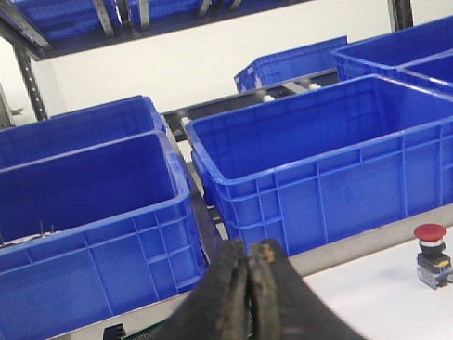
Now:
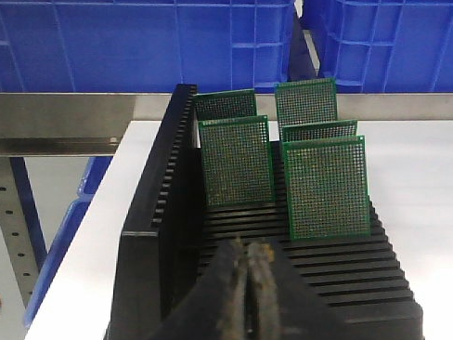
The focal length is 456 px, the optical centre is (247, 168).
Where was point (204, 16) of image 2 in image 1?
[116, 247]
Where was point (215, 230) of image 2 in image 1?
out of view
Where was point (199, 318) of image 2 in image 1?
on the gripper
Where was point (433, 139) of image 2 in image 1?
[344, 283]
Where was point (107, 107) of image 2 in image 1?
out of view
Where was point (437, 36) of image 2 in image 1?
[314, 202]
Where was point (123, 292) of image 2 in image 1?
out of view
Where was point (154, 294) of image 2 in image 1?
out of view
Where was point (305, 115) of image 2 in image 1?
hidden
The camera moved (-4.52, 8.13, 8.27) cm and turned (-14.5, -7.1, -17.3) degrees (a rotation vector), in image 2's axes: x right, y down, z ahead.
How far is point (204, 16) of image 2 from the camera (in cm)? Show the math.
Match in image 1: (116, 247)
Lens distortion: small
Corrected for the turn = (116, 247) rotated by (14.5, 7.1, 17.3) degrees = (175, 99)
Parallax in y = 99 - 16 = 83 px
Pixels from centre = 99 - 168 = -69 px
Depth = (focal length × move down - pixels from centre × move ahead) / parallax = (456 × 8.13 - (-69) × 8.27) / 83 = (3707.28 - (-570.63)) / 83 = 4277.91 / 83 = 51.5 cm
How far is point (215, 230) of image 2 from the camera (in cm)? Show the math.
Match in image 1: out of view, so can't triangulate
Estimated depth ≈ 34.7 cm
